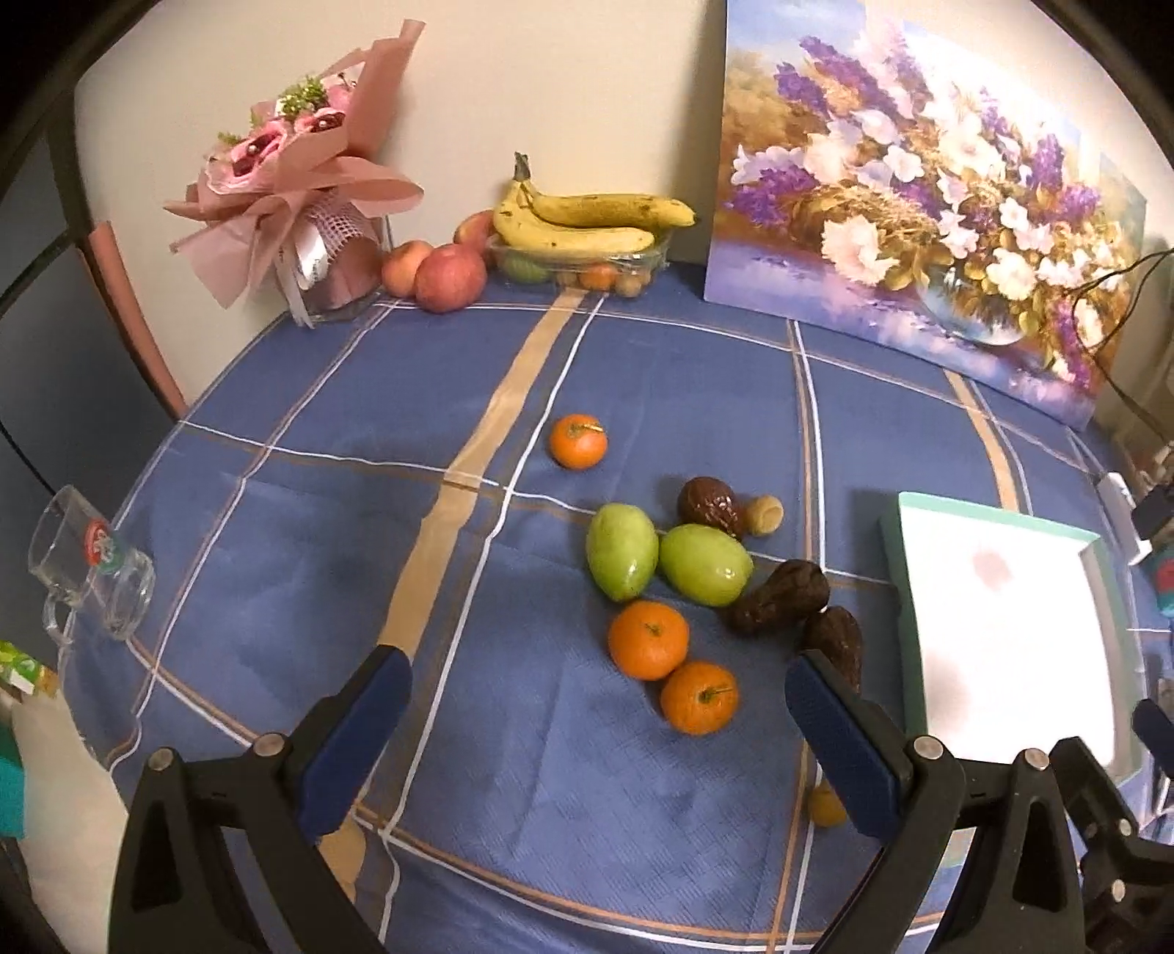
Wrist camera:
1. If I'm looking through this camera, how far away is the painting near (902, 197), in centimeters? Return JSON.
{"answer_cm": 27.6}
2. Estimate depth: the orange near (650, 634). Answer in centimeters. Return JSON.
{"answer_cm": 19.9}
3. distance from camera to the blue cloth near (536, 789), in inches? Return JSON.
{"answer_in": 7.1}
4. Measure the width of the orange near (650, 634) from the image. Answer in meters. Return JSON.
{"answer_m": 0.038}
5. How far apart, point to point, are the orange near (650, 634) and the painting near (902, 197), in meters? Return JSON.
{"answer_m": 0.464}
